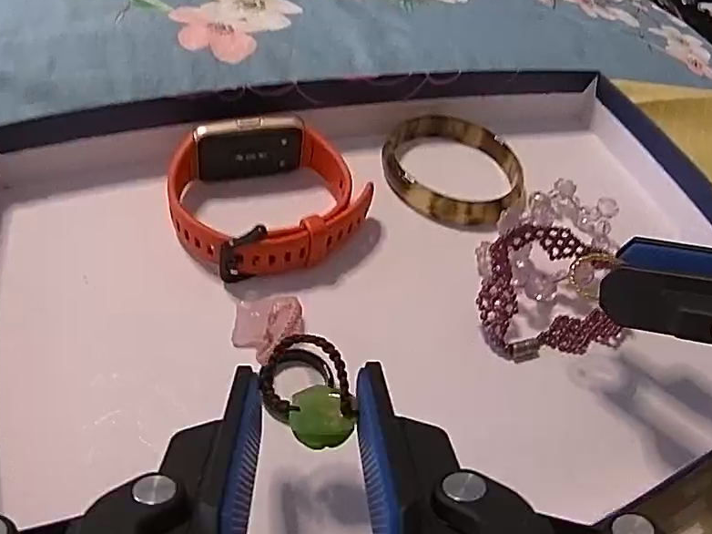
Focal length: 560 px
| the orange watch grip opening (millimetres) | 66 |
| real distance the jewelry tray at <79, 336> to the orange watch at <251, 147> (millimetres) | 94 |
